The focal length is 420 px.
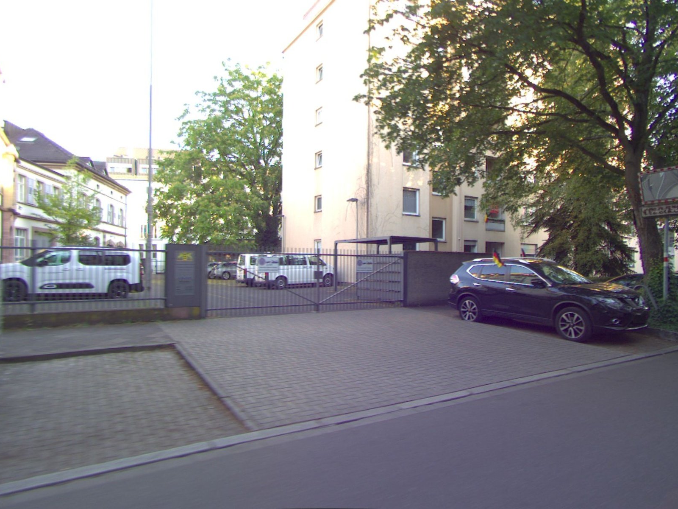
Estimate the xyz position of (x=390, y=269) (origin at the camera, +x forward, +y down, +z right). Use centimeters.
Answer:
(1430, 51, 178)

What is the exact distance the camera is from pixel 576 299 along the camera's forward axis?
28.8ft

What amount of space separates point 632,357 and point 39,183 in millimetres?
37885

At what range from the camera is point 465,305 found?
11291 mm

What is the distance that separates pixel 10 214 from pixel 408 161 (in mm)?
28613

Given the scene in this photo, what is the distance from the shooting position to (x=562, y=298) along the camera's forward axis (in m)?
9.04

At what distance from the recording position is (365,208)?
75.7ft

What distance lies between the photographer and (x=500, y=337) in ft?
28.1

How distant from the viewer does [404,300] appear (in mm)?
13596

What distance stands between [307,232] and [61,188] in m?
22.6

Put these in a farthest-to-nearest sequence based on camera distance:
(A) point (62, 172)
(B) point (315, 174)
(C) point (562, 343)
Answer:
(A) point (62, 172), (B) point (315, 174), (C) point (562, 343)

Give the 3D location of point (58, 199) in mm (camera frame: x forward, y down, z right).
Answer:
(29524, -3802, -20115)

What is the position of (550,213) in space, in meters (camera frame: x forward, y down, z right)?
(23.52, -2.22, 11.79)

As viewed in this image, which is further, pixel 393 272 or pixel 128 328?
pixel 393 272

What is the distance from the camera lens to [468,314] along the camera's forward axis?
1138cm

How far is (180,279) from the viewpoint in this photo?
9.80m

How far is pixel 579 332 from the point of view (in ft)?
29.0

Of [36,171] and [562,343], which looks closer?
[562,343]

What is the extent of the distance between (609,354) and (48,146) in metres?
43.9

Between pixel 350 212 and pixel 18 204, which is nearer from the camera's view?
pixel 350 212

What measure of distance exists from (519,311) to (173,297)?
8169mm

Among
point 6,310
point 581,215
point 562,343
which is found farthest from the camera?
point 581,215

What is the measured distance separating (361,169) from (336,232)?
13.7ft
